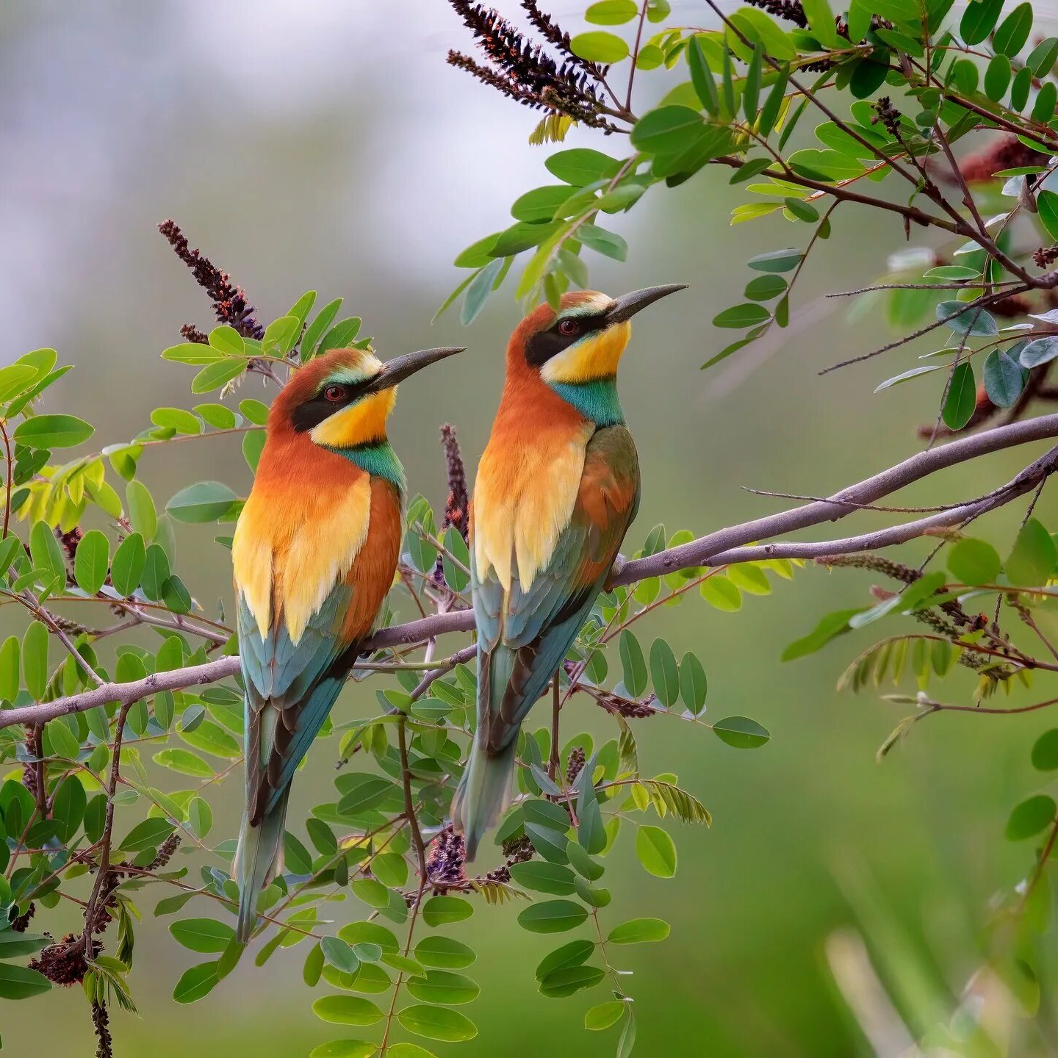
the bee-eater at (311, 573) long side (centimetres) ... 25.2
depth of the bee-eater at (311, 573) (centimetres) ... 66.5
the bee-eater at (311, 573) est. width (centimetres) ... 6.8
